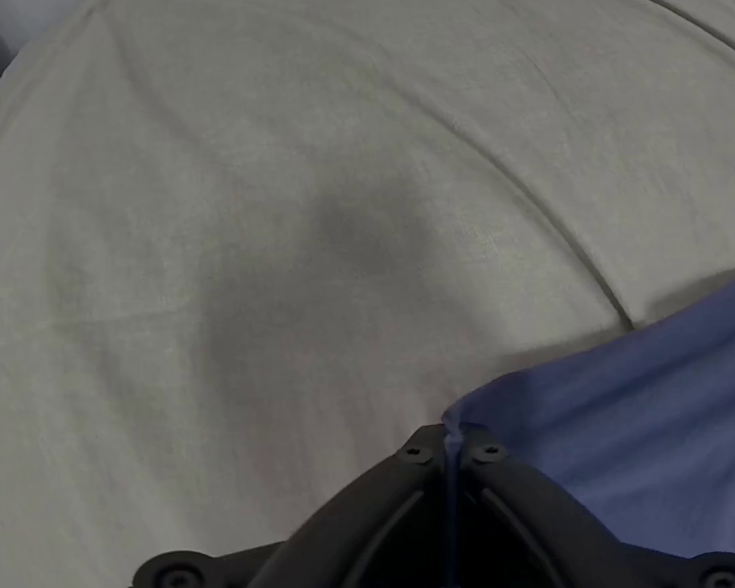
distance from camera to point (280, 399) - 13.7 centimetres.
foreground pick, point (276, 66) vs point (463, 172) - Point (463, 172).
farther object (point (661, 410) | point (303, 17)) - Point (303, 17).
spatial distance point (280, 399) to point (314, 368) - 1.7 centimetres.
direct distance point (661, 410)–point (303, 17) - 31.3 centimetres.
point (638, 129) z-depth - 14.6 centimetres.
depth at point (314, 368) - 13.9 centimetres.
